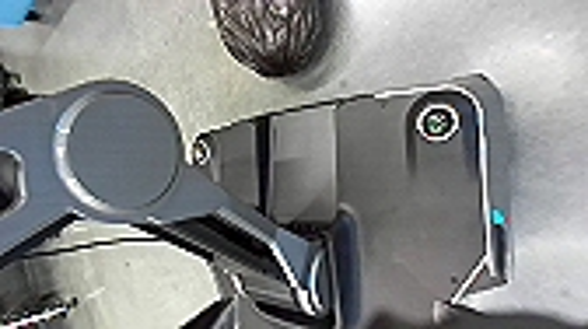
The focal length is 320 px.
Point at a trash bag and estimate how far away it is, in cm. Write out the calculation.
Position in the image: (271, 29)
Opposite edges: (222, 38), (316, 38)
Size in pixels = 316 - 222 = 94 px
Actual size ≈ 23.4 cm
Distance from the camera = focal length · actual size / size in pixels = 320 · 23.4 / 94 = 79.7 cm
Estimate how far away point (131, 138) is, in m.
0.273
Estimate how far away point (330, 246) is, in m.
0.517
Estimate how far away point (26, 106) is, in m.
0.239
